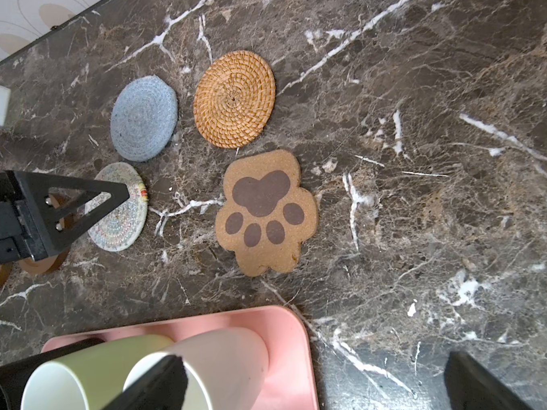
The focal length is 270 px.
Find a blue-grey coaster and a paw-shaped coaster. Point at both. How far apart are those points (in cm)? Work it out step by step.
Blue-grey coaster: at (144, 113), depth ≈ 34.8 cm
Paw-shaped coaster: at (269, 216), depth ≈ 28.4 cm
Offset in the image plane ≈ 21.0 cm
Depth offset = 34.8 - 28.4 = 6.4 cm
Total distance = sqrt(offset in the image plane^2 + depth offset^2) = sqrt(21.0^2 + 6.4^2) = 22.0 cm
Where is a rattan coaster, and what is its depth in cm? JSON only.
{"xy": [236, 86], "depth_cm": 31.1}
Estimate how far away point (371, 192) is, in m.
0.260
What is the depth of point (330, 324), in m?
0.262
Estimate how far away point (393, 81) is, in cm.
26.1
